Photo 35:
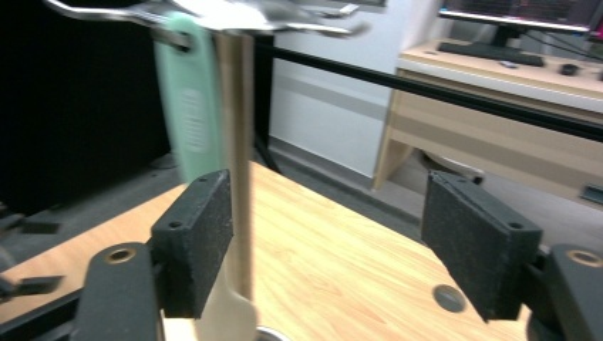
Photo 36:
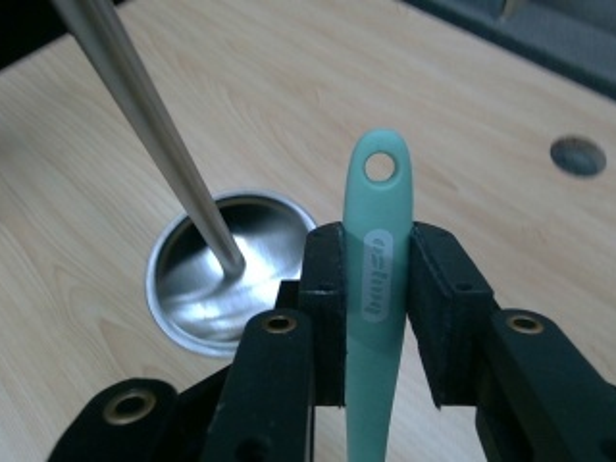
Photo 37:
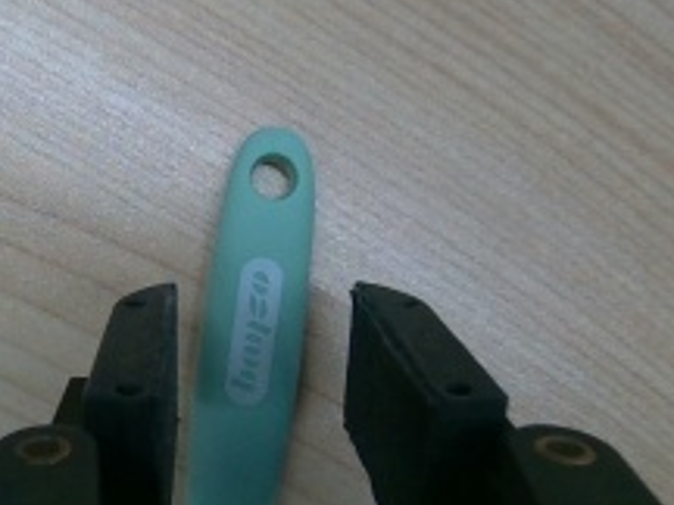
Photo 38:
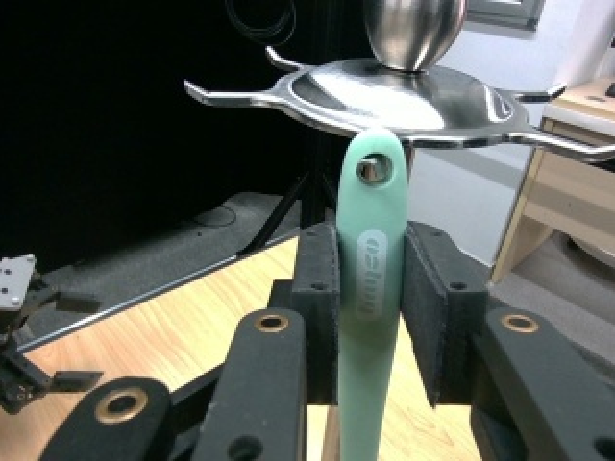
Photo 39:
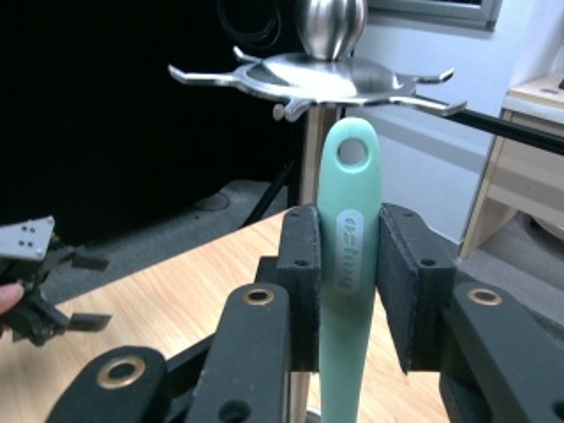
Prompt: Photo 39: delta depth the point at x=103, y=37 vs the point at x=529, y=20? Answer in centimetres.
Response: 22

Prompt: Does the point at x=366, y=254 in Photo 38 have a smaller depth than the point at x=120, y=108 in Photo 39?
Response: yes

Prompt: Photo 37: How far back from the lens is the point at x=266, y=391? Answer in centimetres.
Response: 12

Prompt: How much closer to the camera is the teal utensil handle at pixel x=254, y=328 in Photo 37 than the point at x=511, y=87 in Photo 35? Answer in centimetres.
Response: 101

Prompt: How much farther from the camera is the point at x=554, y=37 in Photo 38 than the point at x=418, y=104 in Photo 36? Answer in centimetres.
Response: 75

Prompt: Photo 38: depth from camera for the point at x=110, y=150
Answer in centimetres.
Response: 149

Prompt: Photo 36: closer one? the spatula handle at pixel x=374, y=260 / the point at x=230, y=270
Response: spatula handle at pixel x=374, y=260

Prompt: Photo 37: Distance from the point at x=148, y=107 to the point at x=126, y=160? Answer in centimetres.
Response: 1

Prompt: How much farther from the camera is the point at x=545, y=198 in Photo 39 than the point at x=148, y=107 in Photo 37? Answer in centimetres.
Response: 116

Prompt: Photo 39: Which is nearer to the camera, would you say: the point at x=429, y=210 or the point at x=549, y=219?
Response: point at x=549, y=219

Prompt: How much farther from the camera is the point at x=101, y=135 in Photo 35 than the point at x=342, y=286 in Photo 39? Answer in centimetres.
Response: 137

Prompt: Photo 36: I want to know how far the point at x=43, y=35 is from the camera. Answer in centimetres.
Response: 145

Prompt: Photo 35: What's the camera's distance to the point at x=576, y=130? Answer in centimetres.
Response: 84

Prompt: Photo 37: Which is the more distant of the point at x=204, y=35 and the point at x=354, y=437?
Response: point at x=204, y=35

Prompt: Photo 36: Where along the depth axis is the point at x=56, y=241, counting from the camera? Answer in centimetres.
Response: 38

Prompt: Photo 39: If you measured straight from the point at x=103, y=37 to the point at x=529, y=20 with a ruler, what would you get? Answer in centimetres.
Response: 140

